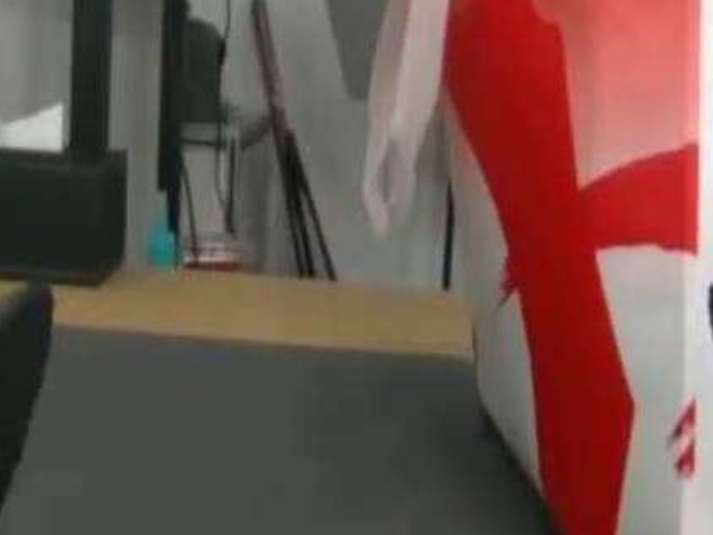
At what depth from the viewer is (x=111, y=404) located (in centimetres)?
53.3

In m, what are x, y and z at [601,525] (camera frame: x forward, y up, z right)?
(0.348, -0.080, 0.101)

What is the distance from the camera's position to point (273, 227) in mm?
3190

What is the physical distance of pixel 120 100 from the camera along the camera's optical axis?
115.9 centimetres

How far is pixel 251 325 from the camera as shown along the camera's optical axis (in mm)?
732

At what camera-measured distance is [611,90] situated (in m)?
0.324

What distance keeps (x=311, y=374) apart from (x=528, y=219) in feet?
0.977

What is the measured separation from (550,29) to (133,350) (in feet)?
1.348

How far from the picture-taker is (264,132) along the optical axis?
3051 millimetres

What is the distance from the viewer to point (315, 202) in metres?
3.186

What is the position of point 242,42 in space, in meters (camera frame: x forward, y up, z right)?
(3.056, 0.628, -0.422)

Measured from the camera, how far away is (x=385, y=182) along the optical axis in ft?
1.340

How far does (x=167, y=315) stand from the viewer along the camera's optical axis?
73.9 cm

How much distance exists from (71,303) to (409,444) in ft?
1.222

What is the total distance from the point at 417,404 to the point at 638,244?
0.285m

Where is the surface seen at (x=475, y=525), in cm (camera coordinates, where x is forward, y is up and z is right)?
(42.8, -9.9, 6.1)
